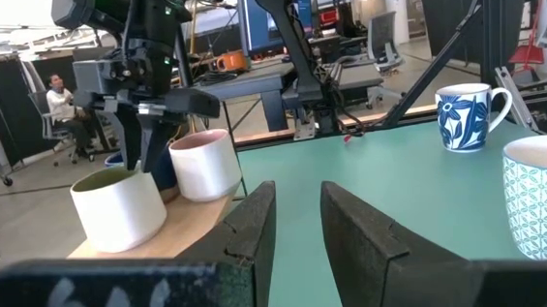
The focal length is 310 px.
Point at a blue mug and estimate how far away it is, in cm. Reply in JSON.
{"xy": [464, 99], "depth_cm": 50.9}
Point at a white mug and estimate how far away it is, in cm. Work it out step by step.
Location: (205, 164)
Endpoints: (176, 174), (235, 158)
Apparent size = sqrt((235 - 176)^2 + (174 - 158)^2) = 61 px
Physical size ≈ 9.1 cm
Depth = focal length * physical size / apparent size = 310 * 9.1 / 61 = 46.2 cm
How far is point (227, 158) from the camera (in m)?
0.475
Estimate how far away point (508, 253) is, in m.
0.317
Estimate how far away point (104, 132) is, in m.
4.665
